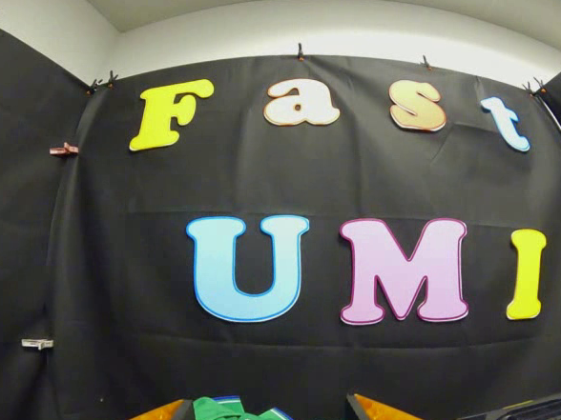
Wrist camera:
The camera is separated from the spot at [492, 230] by 80.9 cm.
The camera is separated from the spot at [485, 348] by 68.9 cm.
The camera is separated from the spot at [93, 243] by 93.1 cm.
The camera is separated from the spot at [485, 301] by 73.8 cm.
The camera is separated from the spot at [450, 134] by 93.3 cm.
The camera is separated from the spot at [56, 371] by 70.9 cm.
